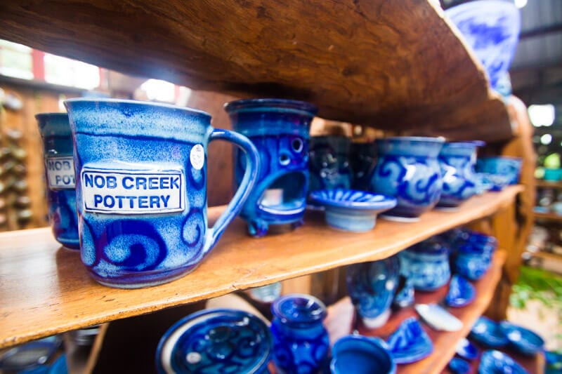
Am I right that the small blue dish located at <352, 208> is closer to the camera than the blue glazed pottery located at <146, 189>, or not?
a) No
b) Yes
a
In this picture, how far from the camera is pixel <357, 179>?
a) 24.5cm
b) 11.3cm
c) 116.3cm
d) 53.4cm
d
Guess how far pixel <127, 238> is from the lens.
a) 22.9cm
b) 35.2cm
a
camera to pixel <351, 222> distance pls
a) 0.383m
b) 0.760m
a
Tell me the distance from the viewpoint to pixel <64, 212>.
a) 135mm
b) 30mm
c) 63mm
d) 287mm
d
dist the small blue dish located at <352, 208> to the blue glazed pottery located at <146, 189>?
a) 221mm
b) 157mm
a
